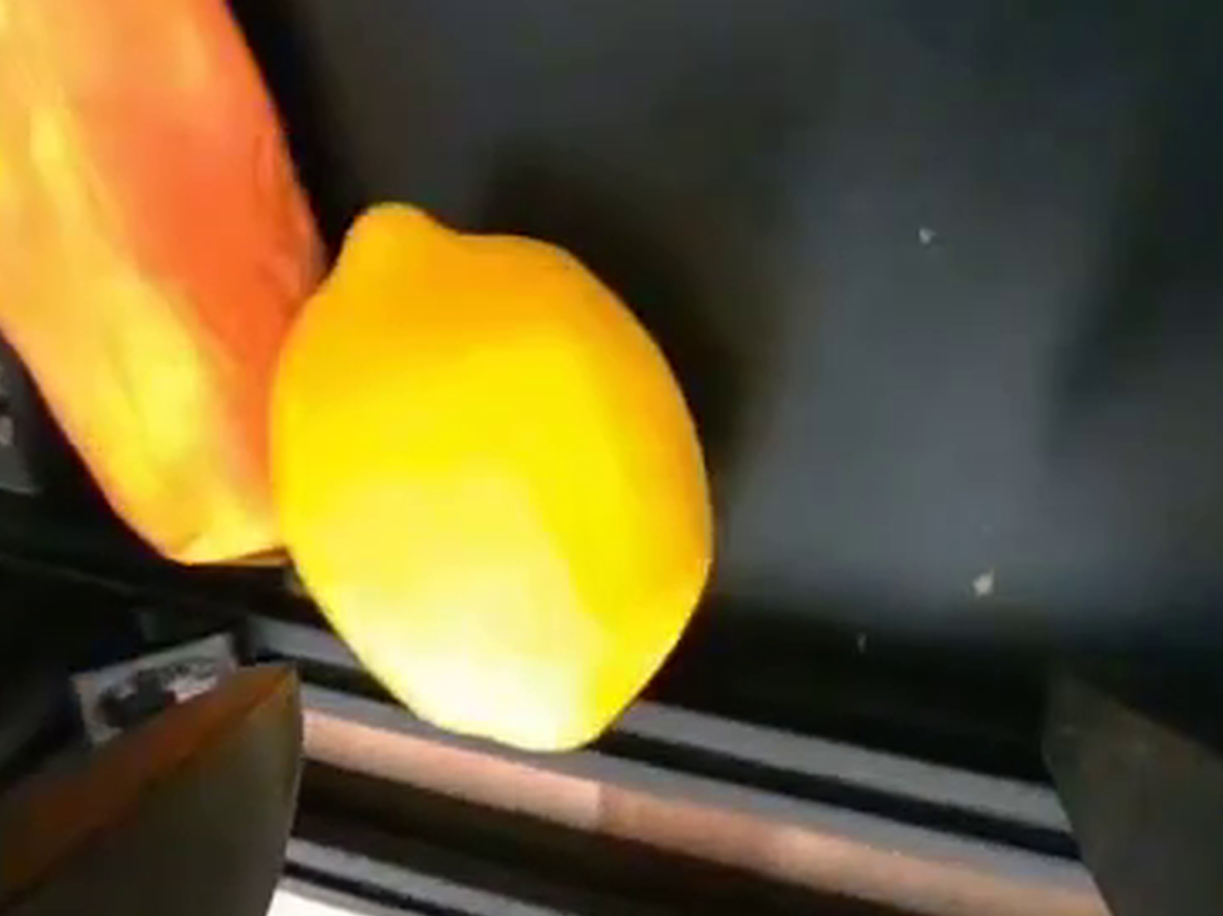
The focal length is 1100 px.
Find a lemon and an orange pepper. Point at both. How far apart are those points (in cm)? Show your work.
Lemon: at (496, 516), depth ≈ 12.6 cm
Orange pepper: at (85, 234), depth ≈ 12.9 cm
Offset in the image plane ≈ 6.0 cm
Depth offset = 12.9 - 12.6 = 0.3 cm
Straight-line distance = sqrt(offset in the image plane^2 + depth offset^2) = sqrt(6.0^2 + 0.3^2) = 6.0 cm
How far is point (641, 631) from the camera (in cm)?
13.5
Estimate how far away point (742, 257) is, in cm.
13.9
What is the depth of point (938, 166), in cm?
12.6
